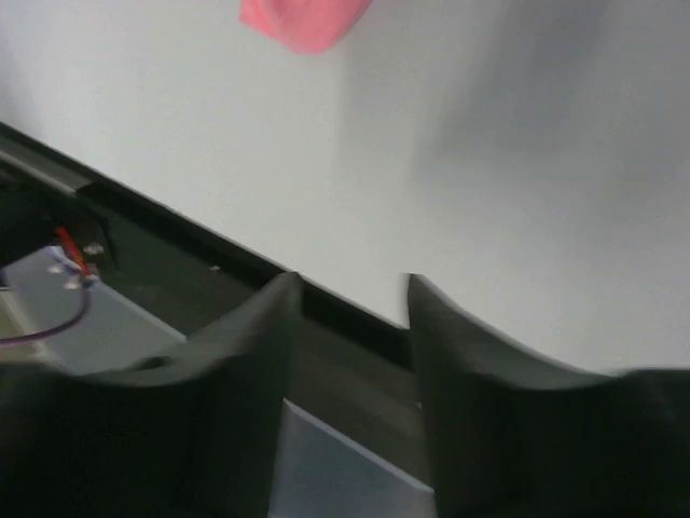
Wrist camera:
The surface at x=381, y=281 to the surface at x=499, y=167, how far?

0.10 meters

Which has the lower depth value, the surface at x=409, y=229 or the surface at x=254, y=189?

The surface at x=409, y=229

The surface at x=499, y=167 is how far from the camera?

0.19 meters

Please determine how far apart the surface at x=238, y=146 and the surface at x=383, y=26 are.

0.11 meters

So is the surface at x=238, y=146 further from the camera than 0.1 meters, would you say? (yes/no)

Yes

